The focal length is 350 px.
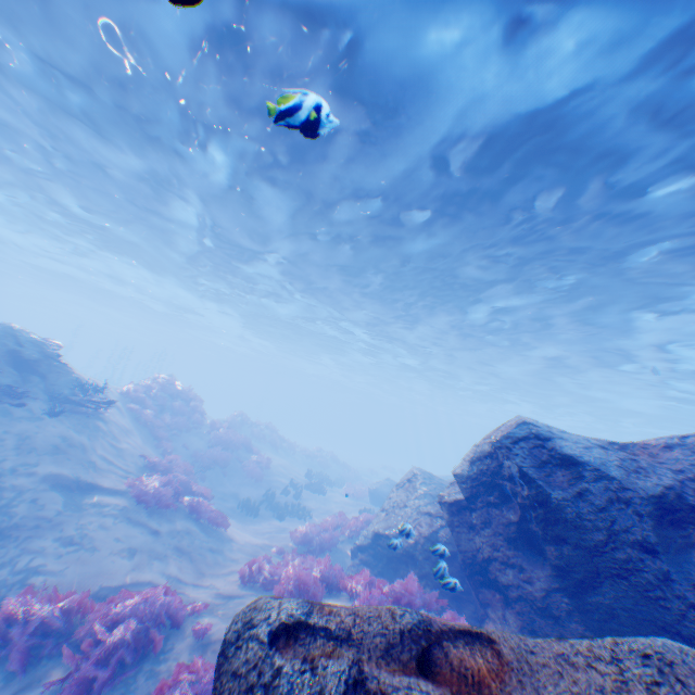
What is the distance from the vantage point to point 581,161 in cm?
947

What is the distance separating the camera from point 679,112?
25.3ft

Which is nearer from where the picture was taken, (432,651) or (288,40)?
(432,651)

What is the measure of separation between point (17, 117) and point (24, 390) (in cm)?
1114

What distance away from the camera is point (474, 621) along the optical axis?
7.59 meters

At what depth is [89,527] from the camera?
8.58 metres

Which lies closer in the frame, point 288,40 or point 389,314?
point 288,40

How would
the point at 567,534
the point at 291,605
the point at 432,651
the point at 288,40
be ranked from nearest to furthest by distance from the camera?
1. the point at 432,651
2. the point at 291,605
3. the point at 567,534
4. the point at 288,40

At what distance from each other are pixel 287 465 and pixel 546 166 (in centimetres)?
2224

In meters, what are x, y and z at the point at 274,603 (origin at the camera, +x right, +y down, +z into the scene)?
(-0.65, 2.26, 3.06)

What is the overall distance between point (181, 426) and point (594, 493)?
2001 cm

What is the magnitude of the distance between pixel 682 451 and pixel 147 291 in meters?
42.6

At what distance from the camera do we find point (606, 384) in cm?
2859

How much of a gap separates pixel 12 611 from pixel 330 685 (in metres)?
7.13

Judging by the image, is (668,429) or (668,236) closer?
(668,236)

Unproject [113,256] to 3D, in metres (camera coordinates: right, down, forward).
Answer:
(-19.21, -7.44, 28.53)

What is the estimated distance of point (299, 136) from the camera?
11.1 m

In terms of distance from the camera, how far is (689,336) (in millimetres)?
17297

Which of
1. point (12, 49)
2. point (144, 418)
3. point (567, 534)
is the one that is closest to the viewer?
point (567, 534)

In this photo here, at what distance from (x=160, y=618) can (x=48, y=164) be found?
20.5m

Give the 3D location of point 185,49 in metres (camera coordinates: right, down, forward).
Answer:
(-4.31, -7.91, 9.22)

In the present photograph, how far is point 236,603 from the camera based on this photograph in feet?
24.9

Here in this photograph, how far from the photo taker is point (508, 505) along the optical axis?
6.30 meters
